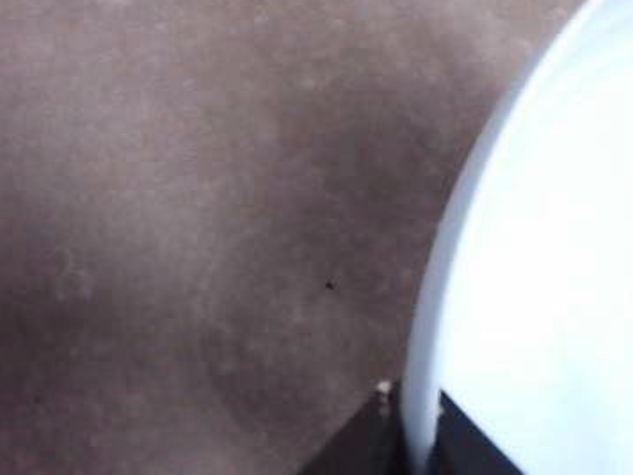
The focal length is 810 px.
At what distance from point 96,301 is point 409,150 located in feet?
0.517

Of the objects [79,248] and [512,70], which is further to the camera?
[512,70]

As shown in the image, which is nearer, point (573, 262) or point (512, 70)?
point (573, 262)

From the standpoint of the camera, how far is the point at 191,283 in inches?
13.09

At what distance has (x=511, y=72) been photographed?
0.428m

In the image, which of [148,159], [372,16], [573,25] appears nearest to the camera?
[573,25]

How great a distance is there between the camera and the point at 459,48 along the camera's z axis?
42.7cm

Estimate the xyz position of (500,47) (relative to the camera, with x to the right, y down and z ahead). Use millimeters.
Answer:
(100, -104, 435)

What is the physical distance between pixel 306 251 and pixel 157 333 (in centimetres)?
7.0

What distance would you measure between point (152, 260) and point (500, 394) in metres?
0.213

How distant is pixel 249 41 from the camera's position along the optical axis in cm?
39.9

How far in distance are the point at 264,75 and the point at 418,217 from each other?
10.1 cm

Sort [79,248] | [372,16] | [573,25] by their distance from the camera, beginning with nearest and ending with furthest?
[573,25]
[79,248]
[372,16]

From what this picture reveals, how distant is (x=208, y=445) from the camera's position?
30.5 cm

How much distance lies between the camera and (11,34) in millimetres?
373

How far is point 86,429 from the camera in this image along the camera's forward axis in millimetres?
300

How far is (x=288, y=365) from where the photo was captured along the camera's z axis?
1.061ft

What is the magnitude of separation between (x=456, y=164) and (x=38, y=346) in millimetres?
199

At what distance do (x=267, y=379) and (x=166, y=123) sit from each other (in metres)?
0.125

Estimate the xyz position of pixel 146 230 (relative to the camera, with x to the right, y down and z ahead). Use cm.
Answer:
(-6.9, -0.3, 34.0)

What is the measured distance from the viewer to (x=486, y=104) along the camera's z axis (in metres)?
0.412

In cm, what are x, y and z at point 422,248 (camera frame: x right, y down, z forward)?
(4.7, 0.5, 35.9)

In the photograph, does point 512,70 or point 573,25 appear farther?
point 512,70
